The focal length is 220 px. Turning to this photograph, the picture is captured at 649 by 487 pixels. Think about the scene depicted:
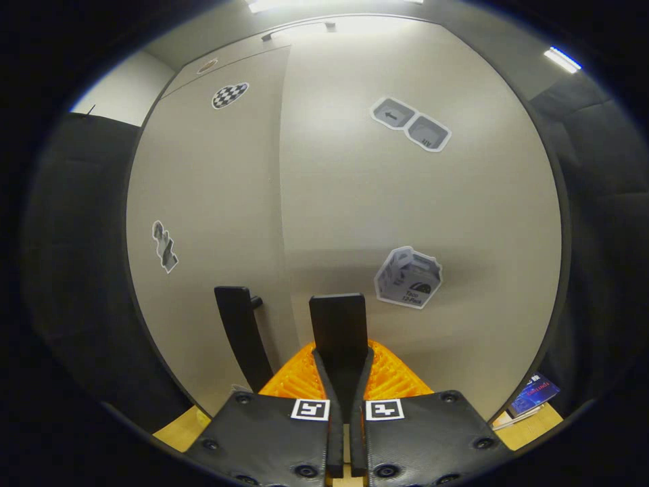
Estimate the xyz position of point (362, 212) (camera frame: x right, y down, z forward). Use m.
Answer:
(0.027, -0.026, 0.157)

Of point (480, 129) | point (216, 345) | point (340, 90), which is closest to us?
point (480, 129)

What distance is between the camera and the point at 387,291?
0.155m

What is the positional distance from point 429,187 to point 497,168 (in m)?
0.073

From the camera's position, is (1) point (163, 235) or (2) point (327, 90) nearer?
(2) point (327, 90)

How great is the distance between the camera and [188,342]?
0.202m

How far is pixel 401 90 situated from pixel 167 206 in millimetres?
272

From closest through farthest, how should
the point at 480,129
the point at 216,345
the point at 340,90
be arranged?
the point at 480,129 < the point at 340,90 < the point at 216,345

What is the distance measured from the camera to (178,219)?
0.190 meters

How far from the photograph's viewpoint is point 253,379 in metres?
0.153

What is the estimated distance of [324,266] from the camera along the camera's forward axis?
6.41 inches

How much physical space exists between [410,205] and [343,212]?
0.164ft

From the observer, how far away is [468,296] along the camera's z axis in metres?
0.142

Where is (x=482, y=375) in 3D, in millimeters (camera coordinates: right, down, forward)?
(161, 158, 141)

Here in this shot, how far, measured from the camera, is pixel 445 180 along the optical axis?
142 millimetres

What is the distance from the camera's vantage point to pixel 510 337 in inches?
5.24

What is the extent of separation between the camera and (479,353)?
0.141 m

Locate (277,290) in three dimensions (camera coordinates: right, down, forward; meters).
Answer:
(-0.039, 0.044, 0.173)

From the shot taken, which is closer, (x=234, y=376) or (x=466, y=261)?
(x=466, y=261)

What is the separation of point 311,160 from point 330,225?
62mm

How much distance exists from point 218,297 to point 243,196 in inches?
3.80

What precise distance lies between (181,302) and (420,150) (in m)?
0.288

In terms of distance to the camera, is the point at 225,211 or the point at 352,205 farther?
the point at 225,211
